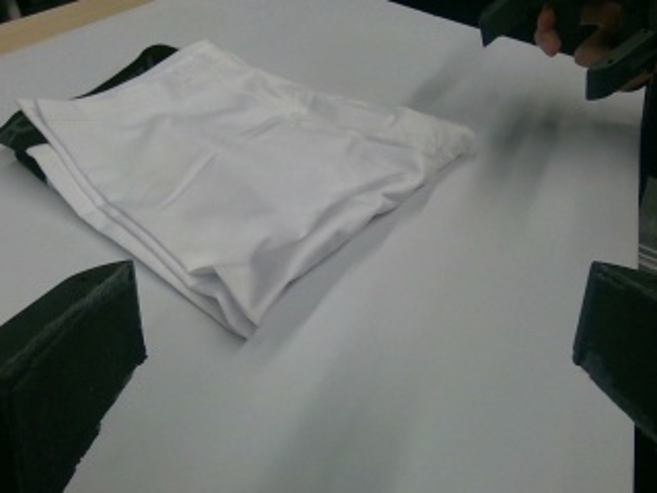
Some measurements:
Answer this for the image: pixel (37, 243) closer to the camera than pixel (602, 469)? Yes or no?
No
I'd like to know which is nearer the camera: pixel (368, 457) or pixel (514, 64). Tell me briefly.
It looks like pixel (368, 457) is nearer.
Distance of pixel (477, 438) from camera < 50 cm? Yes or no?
Yes
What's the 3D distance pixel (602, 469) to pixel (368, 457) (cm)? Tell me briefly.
Approximately 10.7 cm.
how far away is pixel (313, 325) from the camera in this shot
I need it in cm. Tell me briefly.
23.2 cm, roughly.
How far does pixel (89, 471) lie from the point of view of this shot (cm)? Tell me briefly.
Its depth is about 17.2 cm.
